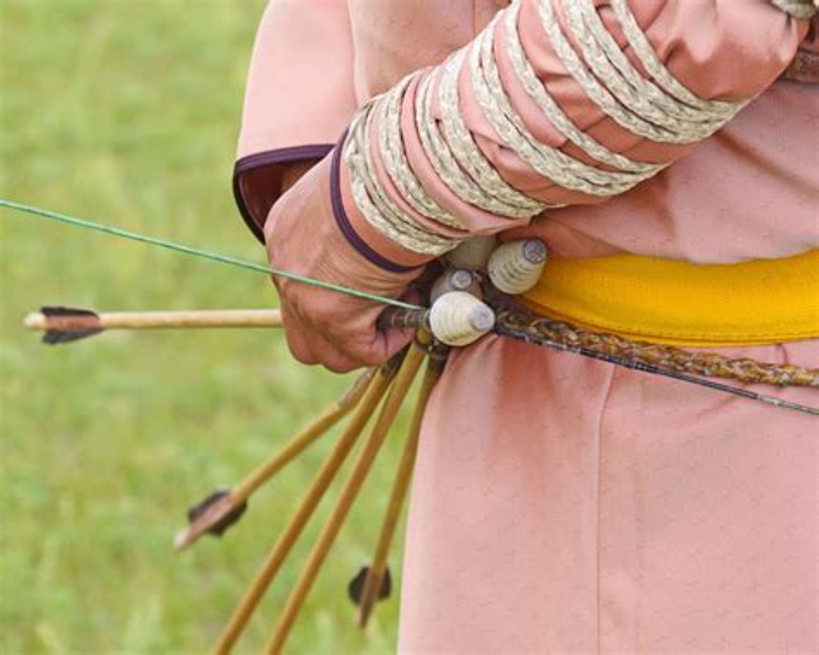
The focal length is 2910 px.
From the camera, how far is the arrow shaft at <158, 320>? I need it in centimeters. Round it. 176 cm
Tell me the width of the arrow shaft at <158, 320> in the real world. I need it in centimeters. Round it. 1 cm
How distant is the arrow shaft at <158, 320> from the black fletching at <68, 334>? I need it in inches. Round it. 3 in
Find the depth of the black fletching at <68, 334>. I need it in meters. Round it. 1.82 m
